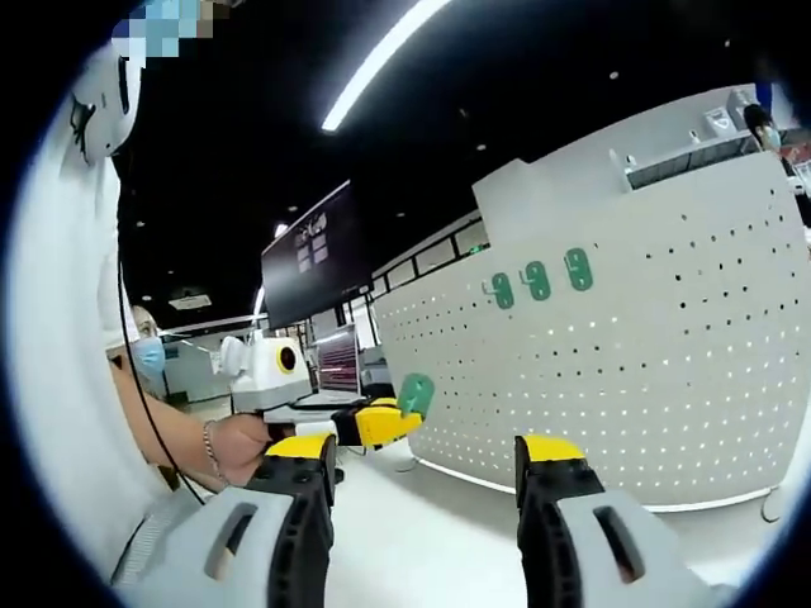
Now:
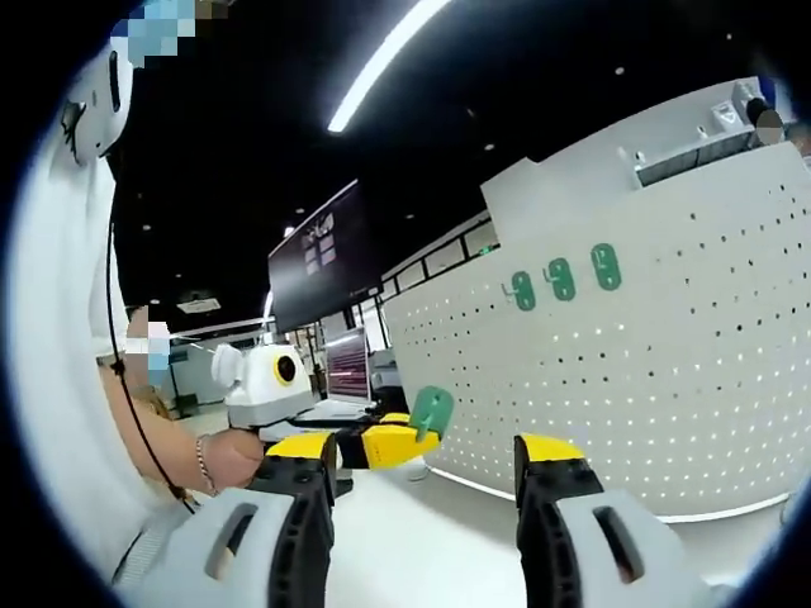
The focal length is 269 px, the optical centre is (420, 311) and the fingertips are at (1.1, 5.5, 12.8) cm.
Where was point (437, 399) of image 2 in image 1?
[420, 384]
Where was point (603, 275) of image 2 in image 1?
[576, 277]
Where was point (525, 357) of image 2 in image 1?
[505, 352]
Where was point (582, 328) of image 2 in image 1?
[559, 325]
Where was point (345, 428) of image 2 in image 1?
[340, 410]
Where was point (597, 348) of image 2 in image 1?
[573, 344]
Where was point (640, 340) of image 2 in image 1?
[618, 335]
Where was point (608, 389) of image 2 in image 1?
[585, 382]
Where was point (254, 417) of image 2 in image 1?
[259, 401]
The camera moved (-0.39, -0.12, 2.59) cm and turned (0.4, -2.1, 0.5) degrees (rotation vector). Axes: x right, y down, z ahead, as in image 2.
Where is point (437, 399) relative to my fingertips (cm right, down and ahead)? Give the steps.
Same point in image 1: (420, 384)
Lens distortion: too large to triangulate
Depth by eye ~ 17.0 cm
Right of the camera ~ 1.1 cm
Down from the camera ~ 5.8 cm
Offset = (right, down, depth) - fingertips = (1.1, 5.8, 17.0) - (1.1, 5.5, 12.8) = (0.0, 0.3, 4.2) cm
Would the fingertips close on that exact spot? no
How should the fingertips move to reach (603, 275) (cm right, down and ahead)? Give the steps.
Same point in image 1: (576, 277)
Lens distortion: too large to triangulate
Depth by eye ~ 21.3 cm
Right of the camera ~ 17.6 cm
Down from the camera ~ -3.5 cm
Offset = (right, down, depth) - fingertips = (17.6, -3.5, 21.3) - (1.1, 5.5, 12.8) = (16.5, -9.0, 8.5) cm
Would the fingertips close on that exact spot? no
